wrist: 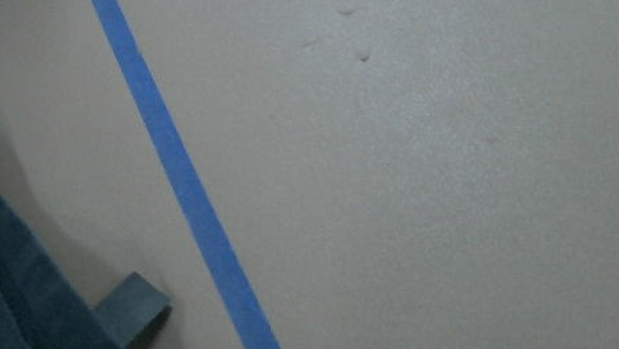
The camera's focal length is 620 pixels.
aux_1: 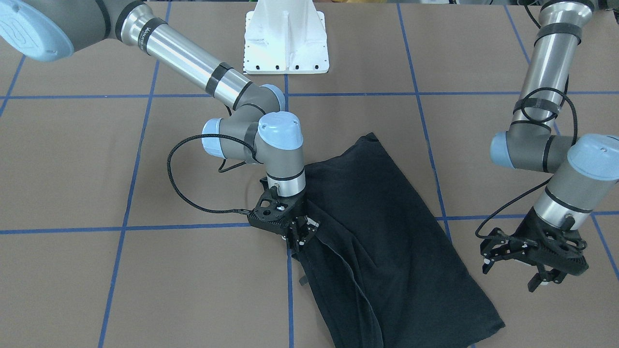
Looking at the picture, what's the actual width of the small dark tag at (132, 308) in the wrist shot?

2.1 cm.

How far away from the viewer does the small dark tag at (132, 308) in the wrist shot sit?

19.9 cm.

